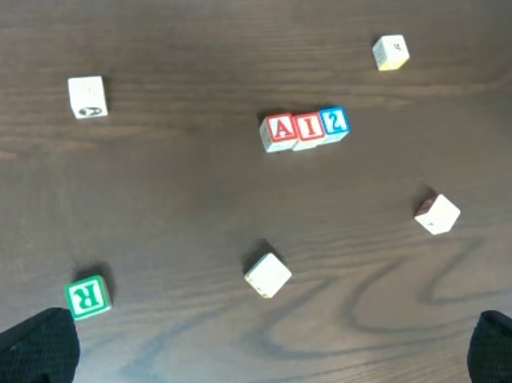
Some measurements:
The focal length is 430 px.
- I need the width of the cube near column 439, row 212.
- ~1.5 in
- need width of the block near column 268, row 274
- ~1.3 in
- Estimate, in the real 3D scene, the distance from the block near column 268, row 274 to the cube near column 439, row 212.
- ~8.0 in
